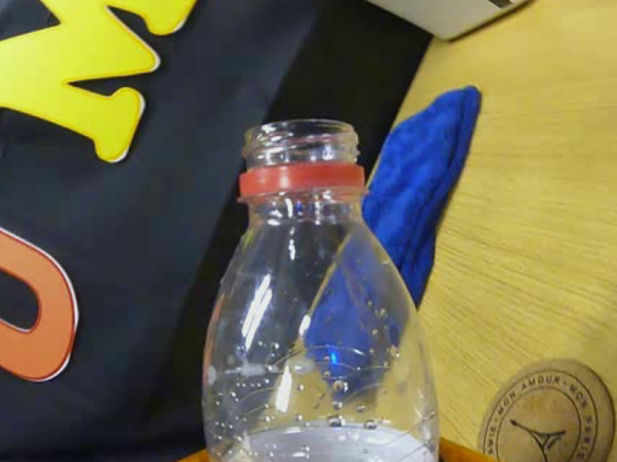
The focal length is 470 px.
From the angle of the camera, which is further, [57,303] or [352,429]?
[57,303]

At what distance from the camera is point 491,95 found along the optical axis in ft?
1.376

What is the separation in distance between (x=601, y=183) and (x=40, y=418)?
2.713 ft

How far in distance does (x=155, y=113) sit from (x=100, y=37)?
0.149 metres

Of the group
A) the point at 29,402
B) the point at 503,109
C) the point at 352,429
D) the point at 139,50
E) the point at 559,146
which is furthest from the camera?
the point at 29,402

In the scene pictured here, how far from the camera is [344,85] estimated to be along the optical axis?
0.570m

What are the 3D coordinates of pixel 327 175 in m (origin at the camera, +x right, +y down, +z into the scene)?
(0.004, -0.014, 0.097)

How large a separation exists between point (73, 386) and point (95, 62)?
543mm

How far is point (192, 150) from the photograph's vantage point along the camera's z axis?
1.833 ft

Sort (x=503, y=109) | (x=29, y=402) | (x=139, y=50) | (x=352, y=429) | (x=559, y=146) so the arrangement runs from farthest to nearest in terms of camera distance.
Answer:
1. (x=29, y=402)
2. (x=139, y=50)
3. (x=503, y=109)
4. (x=559, y=146)
5. (x=352, y=429)

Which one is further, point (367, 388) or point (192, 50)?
point (192, 50)

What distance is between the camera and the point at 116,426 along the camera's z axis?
636 mm

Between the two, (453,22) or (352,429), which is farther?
(453,22)

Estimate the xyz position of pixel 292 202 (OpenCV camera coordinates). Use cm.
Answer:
(-0.3, -0.7, 9.8)

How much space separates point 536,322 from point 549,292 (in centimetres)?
2.3

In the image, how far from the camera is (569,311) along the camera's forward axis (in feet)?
0.749

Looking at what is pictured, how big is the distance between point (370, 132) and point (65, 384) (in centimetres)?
62.8

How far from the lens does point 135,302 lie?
0.599 m

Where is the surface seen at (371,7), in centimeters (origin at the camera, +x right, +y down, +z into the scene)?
(8.1, -34.7, 55.2)

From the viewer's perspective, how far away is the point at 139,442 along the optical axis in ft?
2.147

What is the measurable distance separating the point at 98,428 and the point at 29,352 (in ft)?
0.590

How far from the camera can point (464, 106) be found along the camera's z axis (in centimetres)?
43.5

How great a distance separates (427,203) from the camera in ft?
1.339
